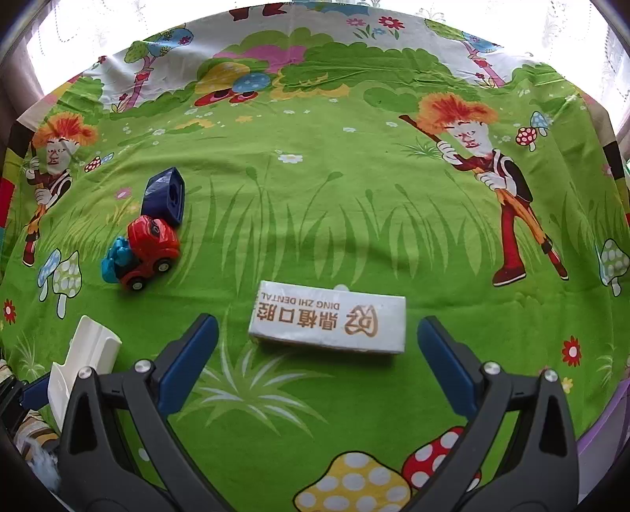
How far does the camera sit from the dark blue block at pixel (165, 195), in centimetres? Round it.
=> 15 cm
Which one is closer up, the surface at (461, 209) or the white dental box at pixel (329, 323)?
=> The white dental box at pixel (329, 323)
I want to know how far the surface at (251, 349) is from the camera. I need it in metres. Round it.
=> 0.12 m
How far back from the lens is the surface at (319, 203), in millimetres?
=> 175 mm
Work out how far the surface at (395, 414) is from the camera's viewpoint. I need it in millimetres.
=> 103 mm
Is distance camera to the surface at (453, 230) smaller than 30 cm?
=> Yes
